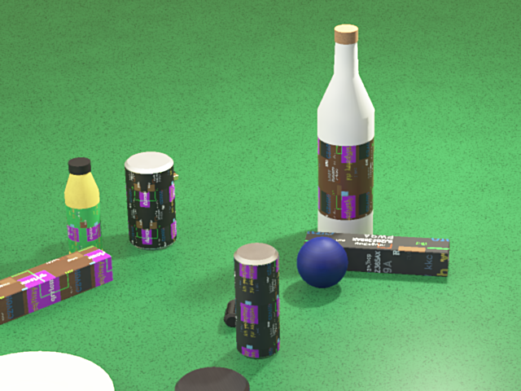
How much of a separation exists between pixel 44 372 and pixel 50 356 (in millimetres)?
25

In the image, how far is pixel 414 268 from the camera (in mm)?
2081

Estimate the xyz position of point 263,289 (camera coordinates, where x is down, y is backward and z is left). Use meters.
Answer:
(0.110, -1.857, -0.003)

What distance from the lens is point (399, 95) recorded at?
2664mm

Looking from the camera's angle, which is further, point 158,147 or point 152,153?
point 158,147

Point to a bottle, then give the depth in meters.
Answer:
[82,207], 2.091 meters

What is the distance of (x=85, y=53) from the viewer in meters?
2.883

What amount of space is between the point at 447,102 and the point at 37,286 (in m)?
0.904

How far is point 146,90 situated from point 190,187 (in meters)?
0.407

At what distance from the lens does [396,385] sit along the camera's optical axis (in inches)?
72.51

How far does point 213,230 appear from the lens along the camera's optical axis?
7.272ft

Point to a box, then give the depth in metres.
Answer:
(392, 253), 2.078 metres

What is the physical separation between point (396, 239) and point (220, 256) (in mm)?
241

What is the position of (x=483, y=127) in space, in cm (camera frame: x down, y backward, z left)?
(-10.9, -253.3, -35.7)

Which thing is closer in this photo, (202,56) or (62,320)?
(62,320)

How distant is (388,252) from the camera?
2.078 m

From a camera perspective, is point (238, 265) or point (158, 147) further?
point (158, 147)

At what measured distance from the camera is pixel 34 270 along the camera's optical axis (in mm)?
2039

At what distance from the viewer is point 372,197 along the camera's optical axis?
216.2 cm
